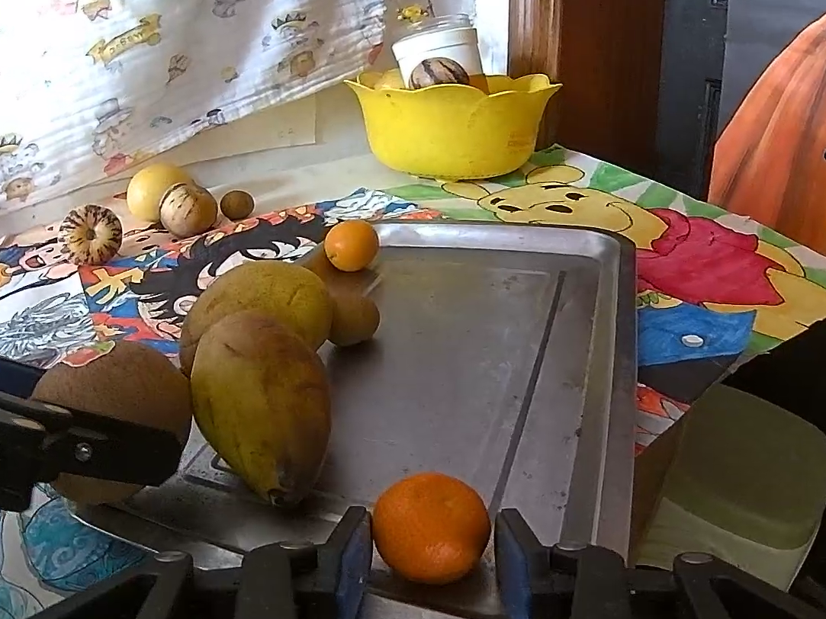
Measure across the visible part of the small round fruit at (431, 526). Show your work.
Real size ≈ 2.8 cm
Endpoints: (431, 473), (431, 583)
Size in pixels = 583 − 473 = 110 px
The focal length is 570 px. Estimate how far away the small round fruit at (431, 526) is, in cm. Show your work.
Depth = focal length × real size / size in pixels = 570 × 2.8 / 110 = 14.5 cm
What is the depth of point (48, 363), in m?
0.269
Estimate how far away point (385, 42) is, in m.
0.559
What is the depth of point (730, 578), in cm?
7.8
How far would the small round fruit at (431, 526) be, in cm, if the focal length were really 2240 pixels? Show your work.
Depth = focal length × real size / size in pixels = 2240 × 2.8 / 110 = 57.0 cm
